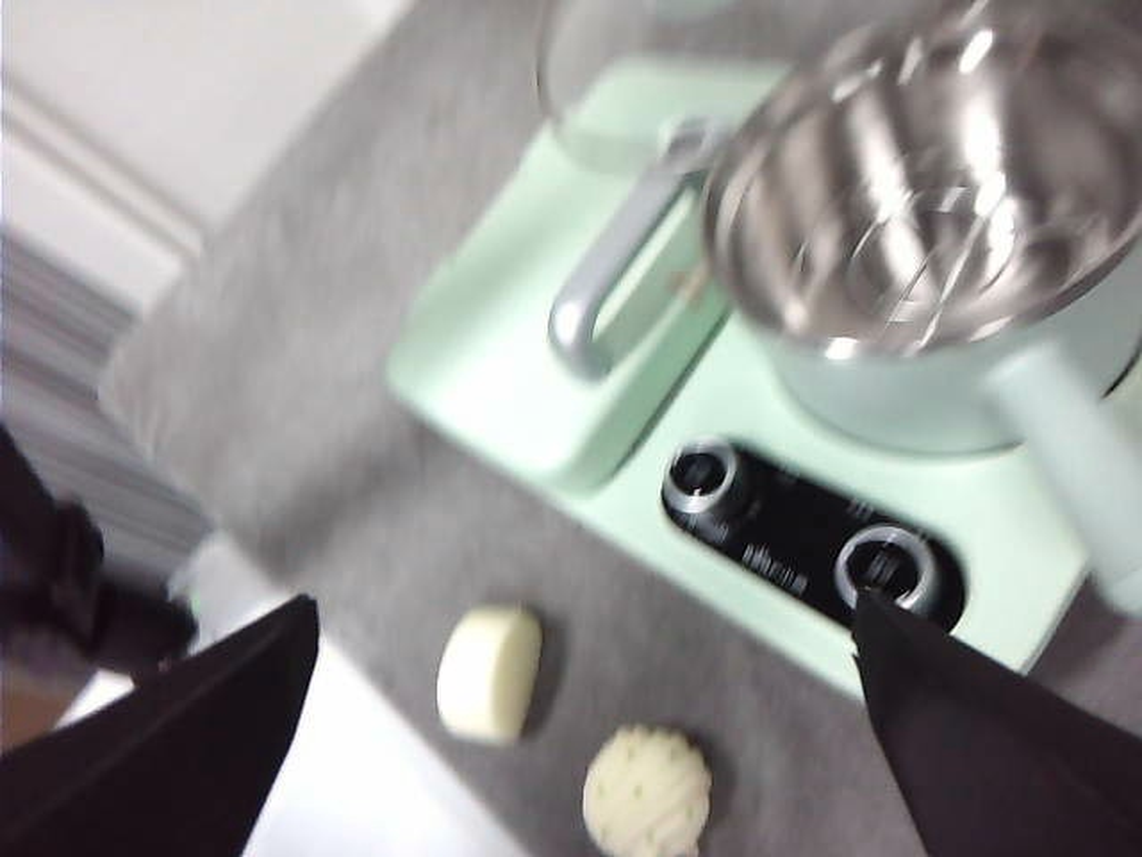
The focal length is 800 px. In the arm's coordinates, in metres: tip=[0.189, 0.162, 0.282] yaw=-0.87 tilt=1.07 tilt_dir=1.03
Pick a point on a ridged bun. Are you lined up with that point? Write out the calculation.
Ridged bun: pixel (646, 790)
Where the gripper would land if it went straight down: (919, 847)
Gap right in the image: about -0.099 m
Gap up in the image: about 0.024 m
Image right, in the arm's axes = (cos(yaw), sin(yaw)) = (cos(-0.87), sin(-0.87)) = (0.645, -0.764)
Image up, in the arm's axes = (-sin(yaw), cos(yaw)) = (0.764, 0.645)
Move = gap right * image right + gap up * image up = -0.099 * (0.645, -0.764) + 0.024 * (0.764, 0.645) = (-0.046, 0.091) m
Goal = tip + move = (0.189, 0.162) + (-0.046, 0.091) = (0.143, 0.253) m
Length of the move = sqrt((-0.046)^2 + 0.091^2) = 0.102 m
Lined up (within 0.02 m)? 0.102 >= 0.02, so no
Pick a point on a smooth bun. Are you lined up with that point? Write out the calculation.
Smooth bun: pixel (491, 672)
Where the gripper would land if it went straight down: (919, 847)
Gap right in the image: about -0.171 m
Gap up in the image: about 0.079 m
Image right, in the arm's axes = (cos(yaw), sin(yaw)) = (cos(-0.87), sin(-0.87)) = (0.645, -0.764)
Image up, in the arm's axes = (-sin(yaw), cos(yaw)) = (0.764, 0.645)
Move = gap right * image right + gap up * image up = -0.171 * (0.645, -0.764) + 0.079 * (0.764, 0.645) = (-0.050, 0.182) m
Goal = tip + move = (0.189, 0.162) + (-0.050, 0.182) = (0.139, 0.344) m
Length of the move = sqrt((-0.050)^2 + 0.182^2) = 0.189 m
Lined up (within 0.02 m)? 0.189 >= 0.02, so no
